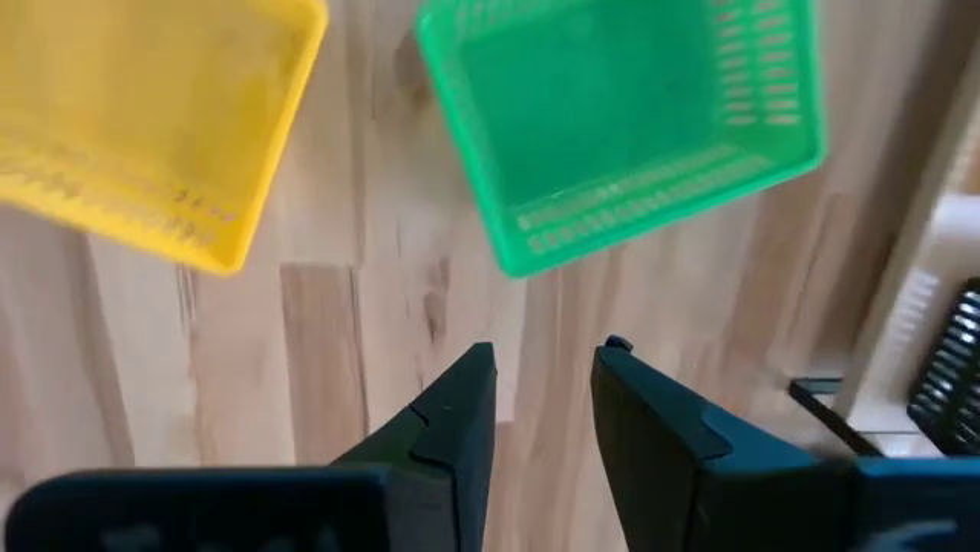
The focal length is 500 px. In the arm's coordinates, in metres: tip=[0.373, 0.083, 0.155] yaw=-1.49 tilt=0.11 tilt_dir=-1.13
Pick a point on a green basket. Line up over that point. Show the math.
Green basket: pixel (627, 114)
Where the gripper would land: (497, 242)
Error right in the image ~ 0.071 m
Error up in the image ~ 0.052 m
Image right, in the arm's axes = (cos(yaw), sin(yaw)) = (cos(-1.49), sin(-1.49)) = (0.081, -0.997)
Image up, in the arm's axes = (-sin(yaw), cos(yaw)) = (0.997, 0.081)
Move = error right * image right + error up * image up = 0.071 * (0.081, -0.997) + 0.052 * (0.997, 0.081) = (0.058, -0.067) m
Goal = tip + move = (0.373, 0.083) + (0.058, -0.067) = (0.431, 0.016) m
Length of the move = sqrt(0.058**2 + (-0.067)**2) = 0.089 m
Lined up to begin with (within 0.02 m)? 0.089 >= 0.02, so no
